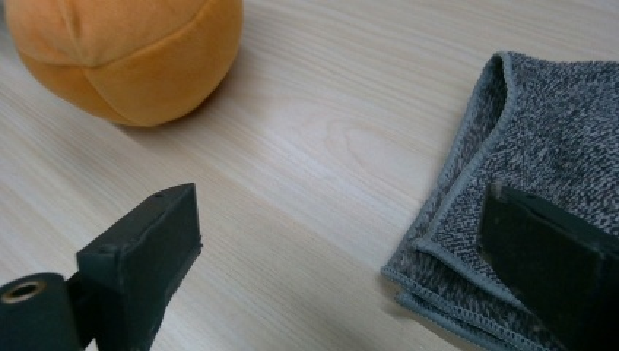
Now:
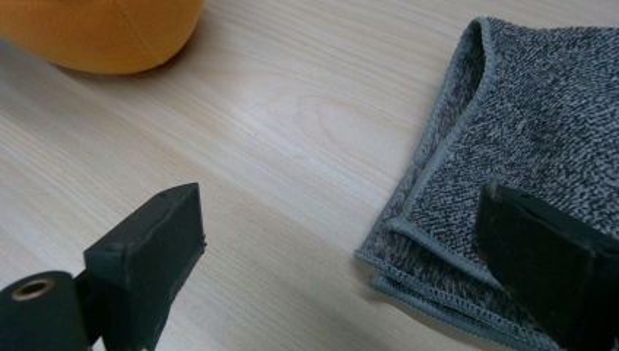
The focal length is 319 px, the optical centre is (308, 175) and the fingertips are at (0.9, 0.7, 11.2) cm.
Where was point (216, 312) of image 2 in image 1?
[251, 320]
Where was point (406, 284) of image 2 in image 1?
[431, 301]
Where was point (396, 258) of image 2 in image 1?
[421, 276]
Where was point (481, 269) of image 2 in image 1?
[503, 290]
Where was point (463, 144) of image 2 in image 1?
[486, 169]
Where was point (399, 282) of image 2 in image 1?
[424, 300]
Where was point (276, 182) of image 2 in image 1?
[307, 200]
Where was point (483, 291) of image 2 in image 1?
[506, 312]
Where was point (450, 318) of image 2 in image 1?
[473, 336]
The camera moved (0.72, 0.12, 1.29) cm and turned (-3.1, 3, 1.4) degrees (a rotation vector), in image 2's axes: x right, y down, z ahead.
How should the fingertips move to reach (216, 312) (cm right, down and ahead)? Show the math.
Match in image 1: (251, 320)
Lens distortion: small
Without the rotation = (251, 320) rotated by (3.1, -3, -1.4) degrees = (238, 303)
Shift in x = 238 - 216 = 22 px
Pixels from centre = 238 - 308 = -70 px
Depth = (focal length · move right - pixels from centre · move ahead) / shift = (319 · 0.72 - (-70) · 1.29) / 22 = (229.68 - (-90.3)) / 22 = 319.98 / 22 = 14.5 cm
Right of the camera = (x - centre x) · depth / focal length = (216 - 308) · 14.5 / 319 = -4.2 cm
Down from the camera = (y - centre y) · depth / focal length = (312 - 175) · 14.5 / 319 = 6.2 cm
Offset = (right, down, depth) - fingertips = (-4.2, 6.2, 14.5) - (0.9, 0.7, 11.2) = (-5.1, 5.5, 3.3) cm
Between the fingers? no
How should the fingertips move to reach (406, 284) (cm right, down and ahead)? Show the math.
Match in image 1: (431, 301)
Lens distortion: small
Without the rotation = (431, 301) rotated by (3.1, -3, -1.4) degrees = (413, 277)
Shift in x = 413 - 406 = 7 px, too small to triangulate
Depth ≈ 13.6 cm
Right of the camera = (x - centre x) · depth / focal length = (406 - 308) · 13.6 / 319 = 4.2 cm
Down from the camera = (y - centre y) · depth / focal length = (284 - 175) · 13.6 / 319 = 4.6 cm
Offset = (right, down, depth) - fingertips = (4.2, 4.6, 13.6) - (0.9, 0.7, 11.2) = (3.3, 3.9, 2.4) cm
Between the fingers? no
